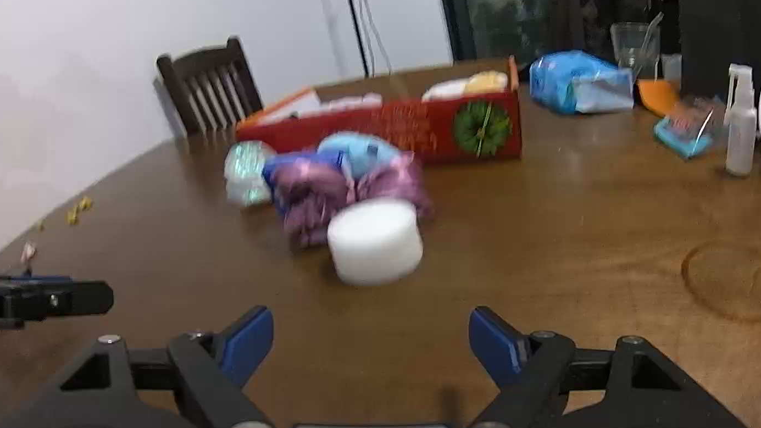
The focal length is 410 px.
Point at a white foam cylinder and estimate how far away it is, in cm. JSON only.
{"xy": [373, 238], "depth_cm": 24.9}
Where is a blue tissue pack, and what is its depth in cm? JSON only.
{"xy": [571, 82], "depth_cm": 46.0}
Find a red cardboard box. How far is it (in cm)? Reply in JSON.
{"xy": [477, 126], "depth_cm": 38.1}
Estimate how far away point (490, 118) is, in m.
0.37
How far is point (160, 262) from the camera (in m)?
0.35
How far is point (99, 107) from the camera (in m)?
0.82
